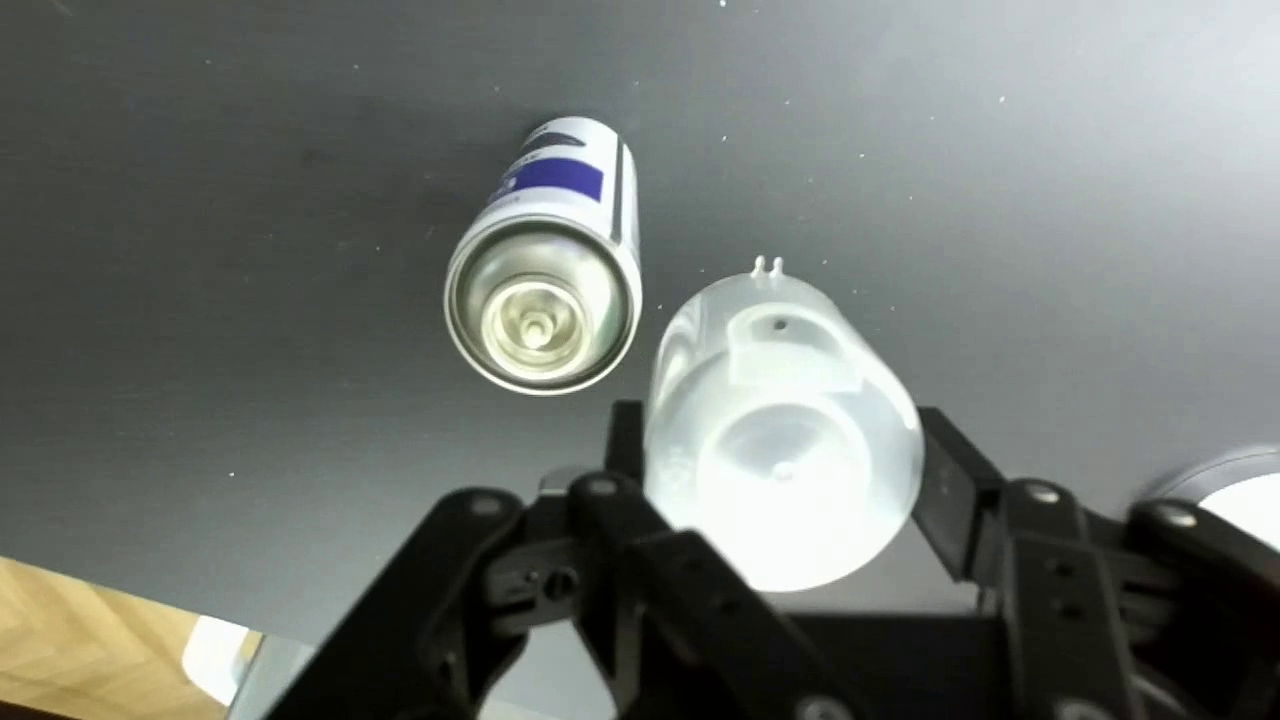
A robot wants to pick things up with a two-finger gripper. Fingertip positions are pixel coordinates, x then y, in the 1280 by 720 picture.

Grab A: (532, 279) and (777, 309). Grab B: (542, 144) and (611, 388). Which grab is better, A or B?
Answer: B

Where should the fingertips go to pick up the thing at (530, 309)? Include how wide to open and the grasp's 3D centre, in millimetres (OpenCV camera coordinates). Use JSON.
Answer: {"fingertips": [[424, 247], [669, 310]], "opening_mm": 81, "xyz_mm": [-30, -27, 237]}

